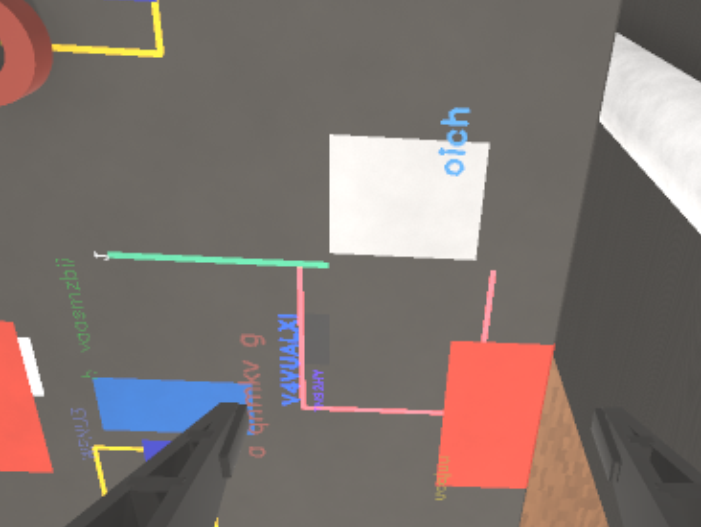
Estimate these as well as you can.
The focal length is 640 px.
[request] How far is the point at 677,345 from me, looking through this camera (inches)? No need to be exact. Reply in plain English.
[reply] The depth is 24 inches.
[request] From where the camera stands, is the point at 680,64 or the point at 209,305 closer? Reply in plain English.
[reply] The closer one is the point at 209,305.
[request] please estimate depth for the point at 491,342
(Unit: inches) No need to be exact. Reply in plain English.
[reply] Approximately 17 inches.
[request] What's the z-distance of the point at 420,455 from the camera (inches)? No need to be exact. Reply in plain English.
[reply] Looks like 20 inches.
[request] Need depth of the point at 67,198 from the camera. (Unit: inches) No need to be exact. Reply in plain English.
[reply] Estimated at 16 inches.
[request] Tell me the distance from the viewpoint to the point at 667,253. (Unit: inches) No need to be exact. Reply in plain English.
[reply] The camera is 25 inches from the point at 667,253.
